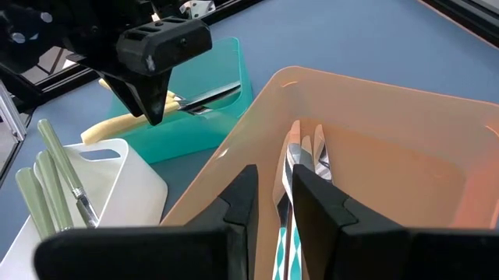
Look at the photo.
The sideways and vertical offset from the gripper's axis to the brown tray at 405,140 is 14 centimetres right and 3 centimetres down.
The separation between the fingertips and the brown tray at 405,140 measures 19 centimetres.
